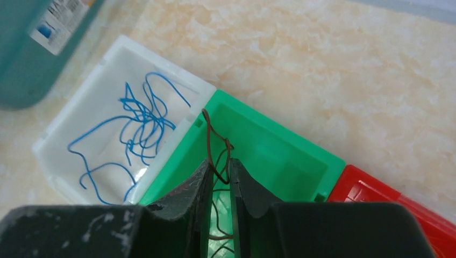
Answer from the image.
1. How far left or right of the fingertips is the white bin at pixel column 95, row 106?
left by 13.4 cm
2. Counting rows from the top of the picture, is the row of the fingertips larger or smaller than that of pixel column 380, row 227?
smaller
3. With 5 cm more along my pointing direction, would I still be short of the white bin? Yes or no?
yes
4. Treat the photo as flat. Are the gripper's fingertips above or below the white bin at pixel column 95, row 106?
below
